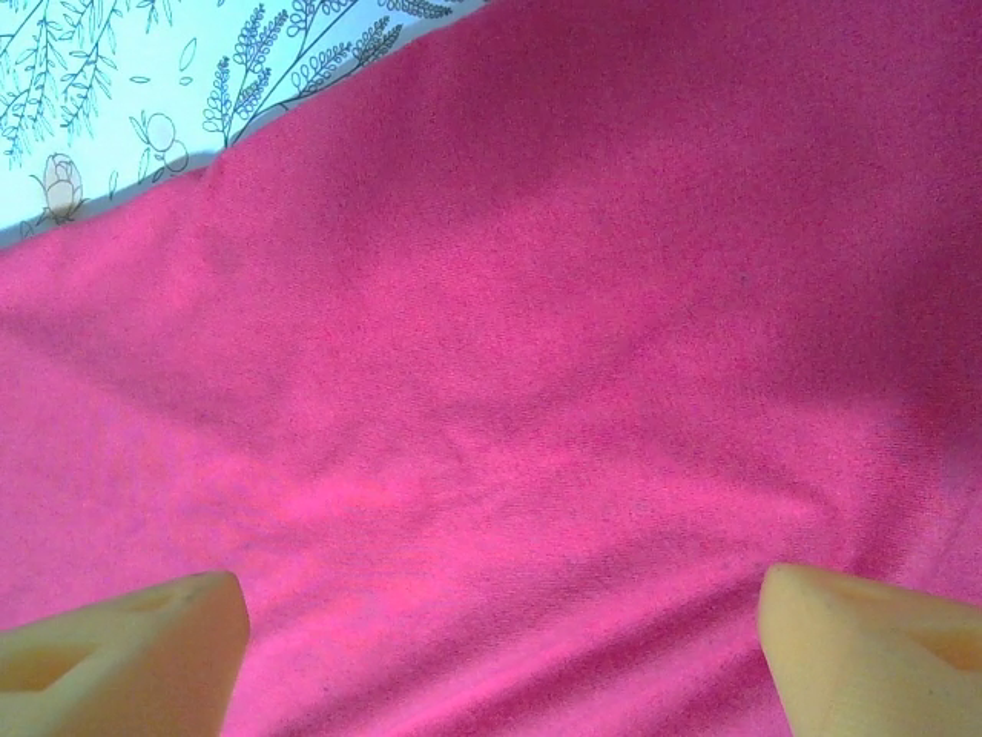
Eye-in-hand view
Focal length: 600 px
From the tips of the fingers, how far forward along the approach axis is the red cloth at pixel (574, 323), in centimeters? 5.4
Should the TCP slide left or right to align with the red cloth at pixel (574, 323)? right
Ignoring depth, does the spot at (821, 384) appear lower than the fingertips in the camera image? no
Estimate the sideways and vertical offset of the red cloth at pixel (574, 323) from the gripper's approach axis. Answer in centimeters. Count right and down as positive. [1.7, -2.5]
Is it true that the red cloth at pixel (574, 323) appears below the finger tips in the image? no
